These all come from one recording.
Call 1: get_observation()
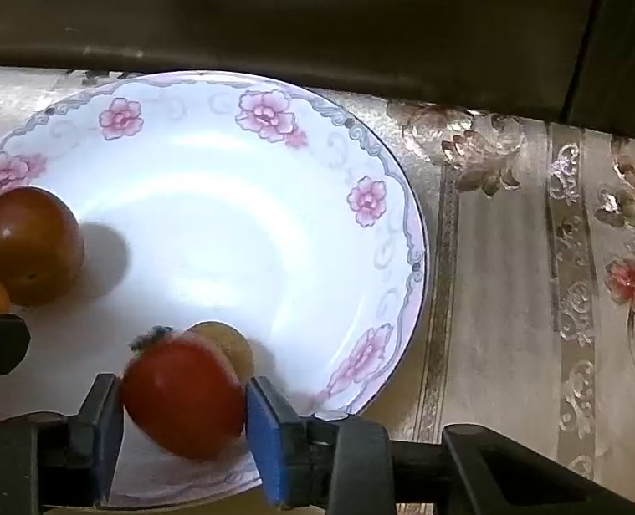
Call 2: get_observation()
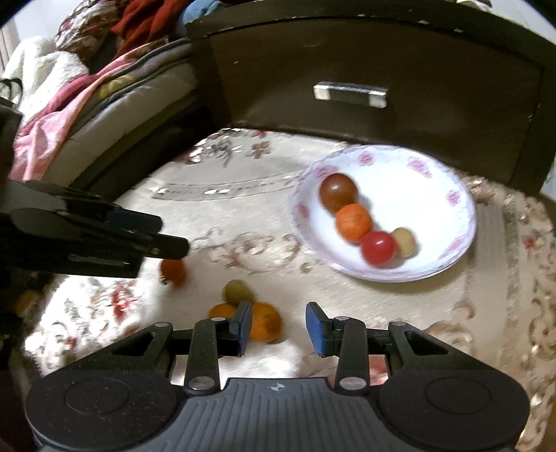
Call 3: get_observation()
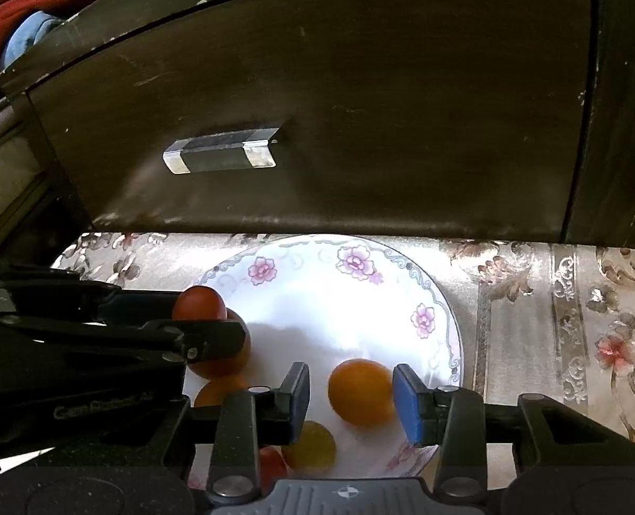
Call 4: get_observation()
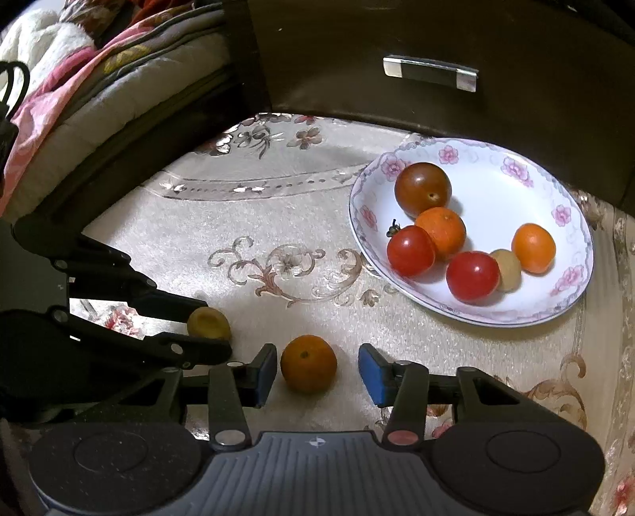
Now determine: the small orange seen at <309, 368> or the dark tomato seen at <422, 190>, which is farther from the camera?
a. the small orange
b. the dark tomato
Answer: b
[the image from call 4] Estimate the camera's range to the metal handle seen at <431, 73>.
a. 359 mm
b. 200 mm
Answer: b
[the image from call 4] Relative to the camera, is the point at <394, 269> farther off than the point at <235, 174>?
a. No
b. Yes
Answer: a
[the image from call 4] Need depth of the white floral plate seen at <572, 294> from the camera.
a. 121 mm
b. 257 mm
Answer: a
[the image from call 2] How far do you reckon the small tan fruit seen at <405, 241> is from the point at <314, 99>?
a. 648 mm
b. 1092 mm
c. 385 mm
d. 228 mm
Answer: d
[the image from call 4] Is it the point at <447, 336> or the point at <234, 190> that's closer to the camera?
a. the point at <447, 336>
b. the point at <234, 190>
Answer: a
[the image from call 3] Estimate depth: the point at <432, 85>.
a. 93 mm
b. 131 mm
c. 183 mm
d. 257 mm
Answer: c
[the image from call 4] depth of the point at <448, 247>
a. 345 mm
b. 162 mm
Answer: b
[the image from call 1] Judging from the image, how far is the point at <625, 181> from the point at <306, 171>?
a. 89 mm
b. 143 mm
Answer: b
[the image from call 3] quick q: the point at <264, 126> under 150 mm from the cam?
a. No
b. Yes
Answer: a
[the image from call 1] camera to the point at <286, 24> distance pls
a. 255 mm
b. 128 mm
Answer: a
